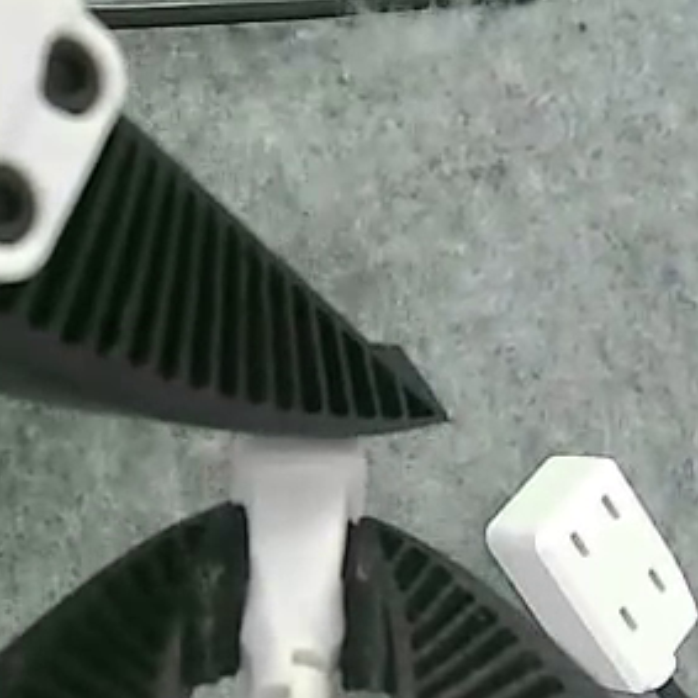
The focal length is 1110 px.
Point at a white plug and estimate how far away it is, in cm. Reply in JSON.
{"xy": [580, 546], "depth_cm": 23.9}
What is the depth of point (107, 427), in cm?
22.2
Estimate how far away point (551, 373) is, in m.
0.273
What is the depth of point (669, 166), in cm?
30.4
